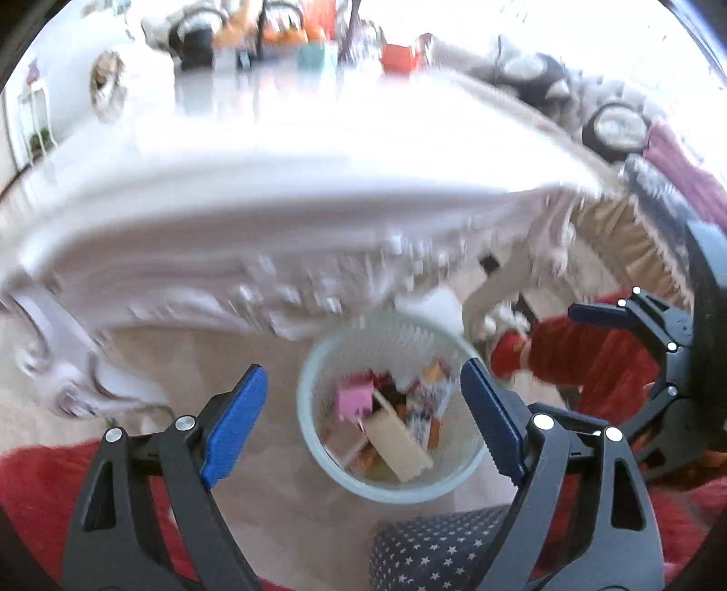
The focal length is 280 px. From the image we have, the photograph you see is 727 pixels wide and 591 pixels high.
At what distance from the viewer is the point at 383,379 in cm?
44.2

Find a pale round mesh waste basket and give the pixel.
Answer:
[313,437]

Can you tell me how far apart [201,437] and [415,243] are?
0.220m

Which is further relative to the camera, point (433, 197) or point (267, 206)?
point (433, 197)

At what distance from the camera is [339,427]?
31.0 cm

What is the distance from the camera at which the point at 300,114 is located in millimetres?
162

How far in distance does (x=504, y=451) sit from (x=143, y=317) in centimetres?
27.5

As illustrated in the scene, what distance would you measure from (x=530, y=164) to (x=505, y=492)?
25.23 inches

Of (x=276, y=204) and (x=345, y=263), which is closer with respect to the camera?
(x=276, y=204)

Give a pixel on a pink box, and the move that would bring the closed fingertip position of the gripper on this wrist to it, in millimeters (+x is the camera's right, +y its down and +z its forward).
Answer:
(354, 403), offset (-13, 125, 264)

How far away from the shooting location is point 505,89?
3.538 ft

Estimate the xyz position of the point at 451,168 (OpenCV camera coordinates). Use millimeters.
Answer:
(56, -79, 157)

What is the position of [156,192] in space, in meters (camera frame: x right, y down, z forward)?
(-0.100, -0.050, 0.102)

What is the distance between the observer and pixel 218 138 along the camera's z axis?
0.122 m

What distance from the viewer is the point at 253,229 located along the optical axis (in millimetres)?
163

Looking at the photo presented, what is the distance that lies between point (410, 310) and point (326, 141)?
289mm

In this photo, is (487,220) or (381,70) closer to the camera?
(487,220)

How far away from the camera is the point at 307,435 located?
0.269m

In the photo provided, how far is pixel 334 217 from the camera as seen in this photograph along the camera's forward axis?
17.6 centimetres
